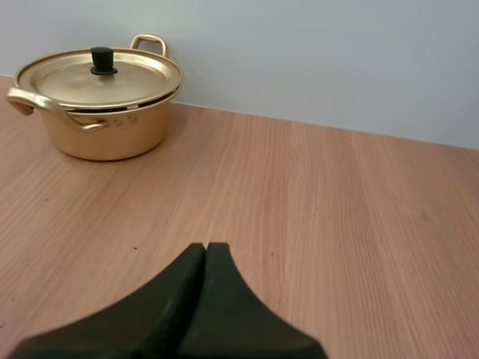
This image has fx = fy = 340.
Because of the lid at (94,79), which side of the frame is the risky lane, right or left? left
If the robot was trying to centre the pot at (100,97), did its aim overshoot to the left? no
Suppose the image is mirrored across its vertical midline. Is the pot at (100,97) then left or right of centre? right
